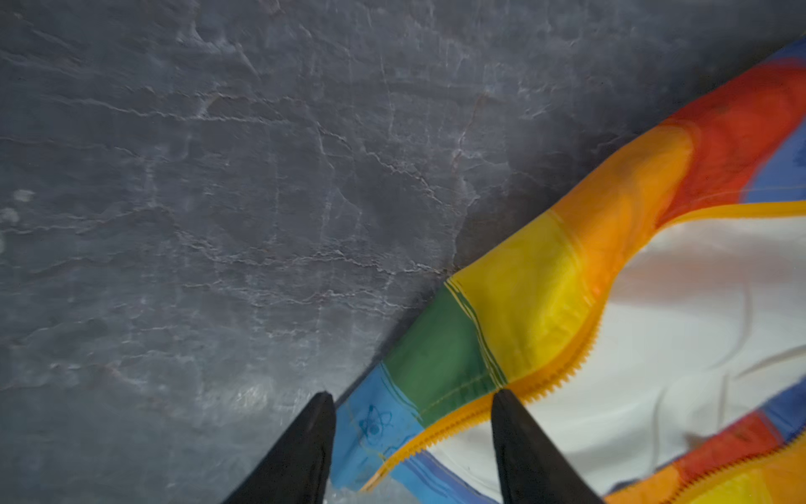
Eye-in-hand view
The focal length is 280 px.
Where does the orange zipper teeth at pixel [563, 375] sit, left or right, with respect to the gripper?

In this image, the orange zipper teeth at pixel [563, 375] sits on the gripper's right.

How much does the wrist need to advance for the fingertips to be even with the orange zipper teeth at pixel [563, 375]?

The along-axis distance from the fingertips to the orange zipper teeth at pixel [563, 375] works out to 0.017 m.

